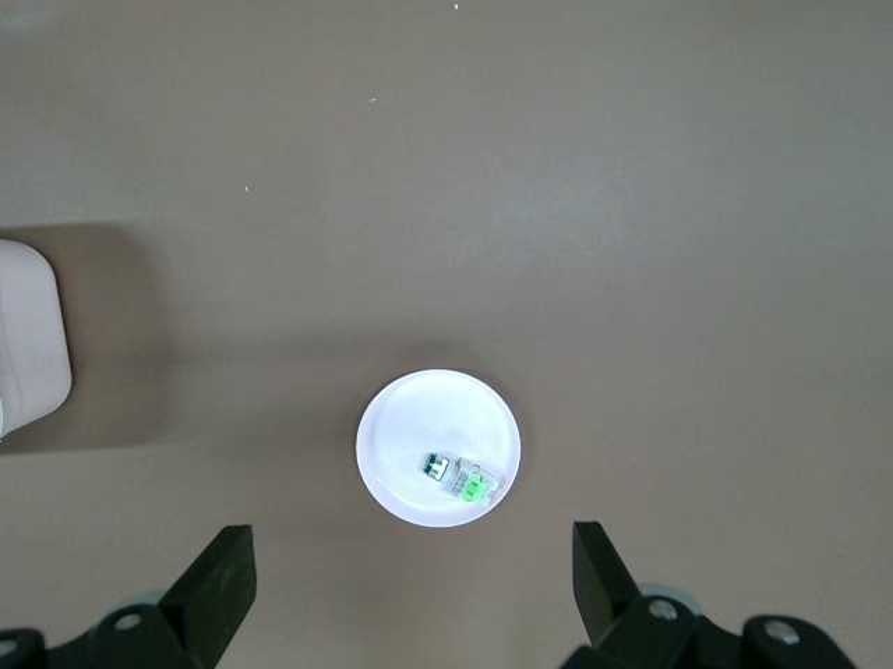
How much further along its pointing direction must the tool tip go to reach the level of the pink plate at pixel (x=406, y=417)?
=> around 0.435 m
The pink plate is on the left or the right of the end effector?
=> left
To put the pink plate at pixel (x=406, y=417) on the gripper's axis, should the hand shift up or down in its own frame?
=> down
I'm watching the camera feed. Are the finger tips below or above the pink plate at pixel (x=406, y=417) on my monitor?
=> below
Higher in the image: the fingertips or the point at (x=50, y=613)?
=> the fingertips
